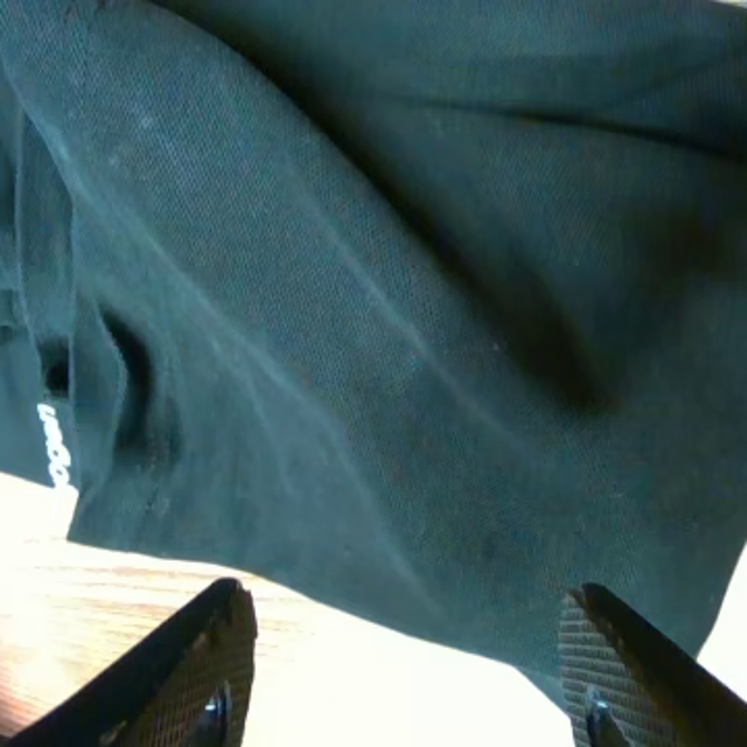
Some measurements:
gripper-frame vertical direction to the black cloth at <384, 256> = up
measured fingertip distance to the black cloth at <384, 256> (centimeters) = 7.6
